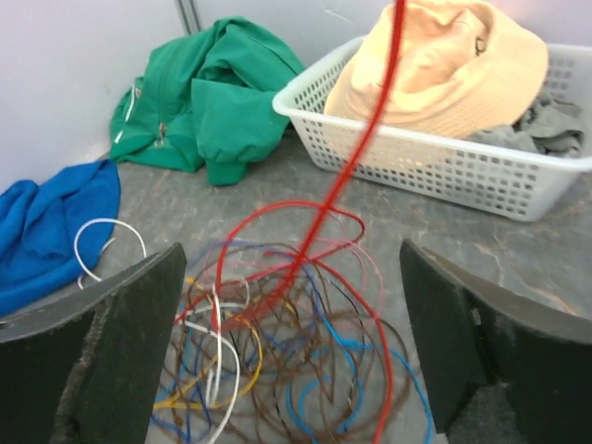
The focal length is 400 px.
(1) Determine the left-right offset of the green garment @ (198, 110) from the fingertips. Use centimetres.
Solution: left 12.5 centimetres
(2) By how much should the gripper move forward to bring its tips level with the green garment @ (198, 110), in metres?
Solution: 0.336 metres
